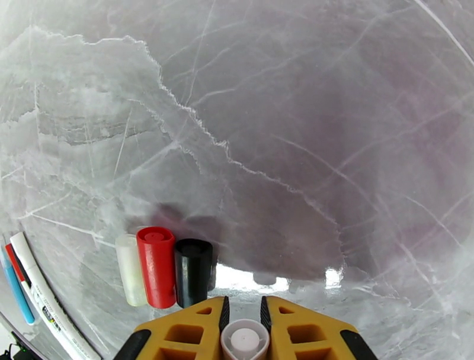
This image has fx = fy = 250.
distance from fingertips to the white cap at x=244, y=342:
2.6 centimeters
